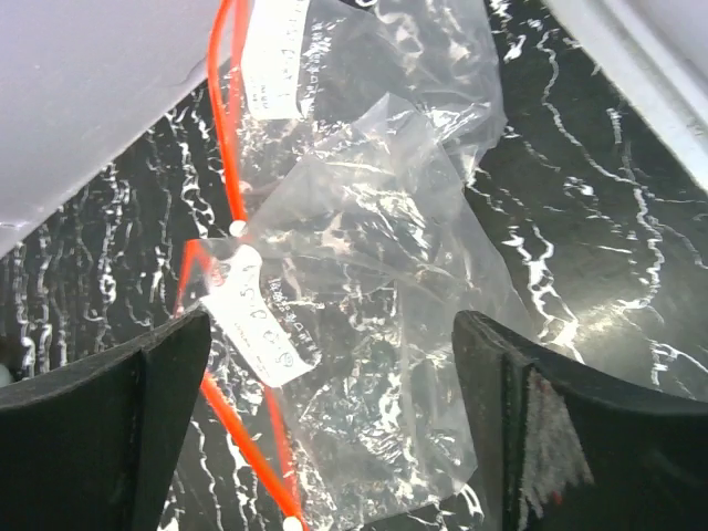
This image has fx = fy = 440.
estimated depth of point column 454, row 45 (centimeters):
35
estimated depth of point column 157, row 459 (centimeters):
11
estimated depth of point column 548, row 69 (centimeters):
32
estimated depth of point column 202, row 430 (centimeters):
40
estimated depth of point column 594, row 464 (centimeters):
7
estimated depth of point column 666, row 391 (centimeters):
25
